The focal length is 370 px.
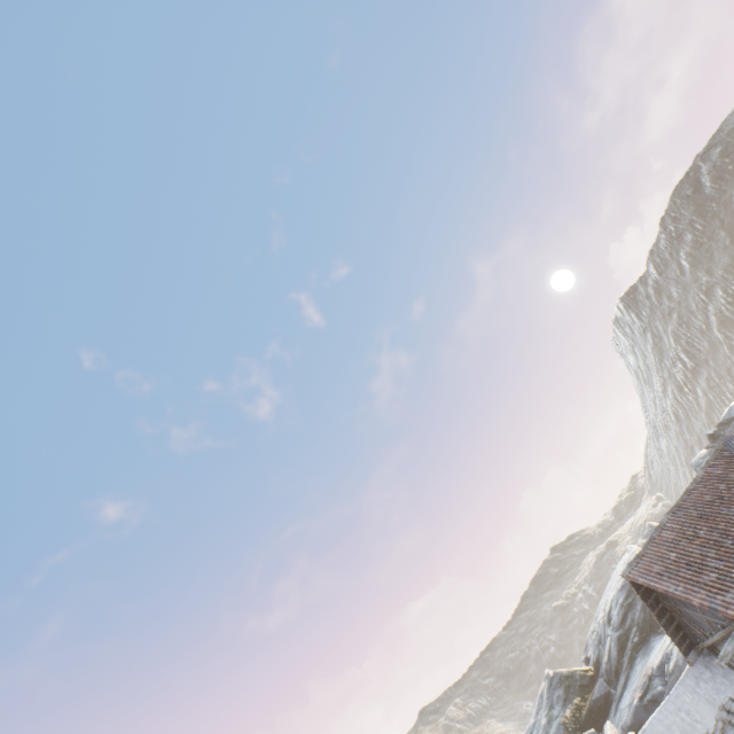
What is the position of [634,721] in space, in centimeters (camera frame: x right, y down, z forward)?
(1482, 1965, 2031)

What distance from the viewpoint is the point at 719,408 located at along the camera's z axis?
79.6 metres

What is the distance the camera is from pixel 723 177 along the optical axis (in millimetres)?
79438

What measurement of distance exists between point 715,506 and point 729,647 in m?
4.85

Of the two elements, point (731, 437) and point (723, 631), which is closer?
point (723, 631)

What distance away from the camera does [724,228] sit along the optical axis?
3100 inches

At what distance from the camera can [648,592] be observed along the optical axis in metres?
14.4

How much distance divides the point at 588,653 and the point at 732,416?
73.8 feet

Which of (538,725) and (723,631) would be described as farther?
(538,725)

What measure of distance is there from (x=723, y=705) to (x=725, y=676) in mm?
985

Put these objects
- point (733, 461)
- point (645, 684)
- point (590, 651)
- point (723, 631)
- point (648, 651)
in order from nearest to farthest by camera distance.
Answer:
point (723, 631), point (733, 461), point (645, 684), point (648, 651), point (590, 651)

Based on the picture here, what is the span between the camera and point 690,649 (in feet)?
47.0

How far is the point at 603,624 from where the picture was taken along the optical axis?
28.8 metres

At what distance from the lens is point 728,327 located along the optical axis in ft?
251

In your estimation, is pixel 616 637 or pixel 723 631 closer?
pixel 723 631

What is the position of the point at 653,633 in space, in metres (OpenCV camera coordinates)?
(18.87, 17.59, 24.20)

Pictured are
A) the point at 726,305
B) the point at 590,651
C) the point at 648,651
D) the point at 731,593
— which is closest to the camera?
the point at 731,593

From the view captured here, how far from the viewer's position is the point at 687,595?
12.2 metres

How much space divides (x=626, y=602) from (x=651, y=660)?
597 cm

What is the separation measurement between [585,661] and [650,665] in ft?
42.1

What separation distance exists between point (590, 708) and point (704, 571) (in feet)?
67.0

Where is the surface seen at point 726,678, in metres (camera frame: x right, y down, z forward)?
(13.63, 11.81, 13.91)

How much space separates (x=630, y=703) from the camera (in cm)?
2122
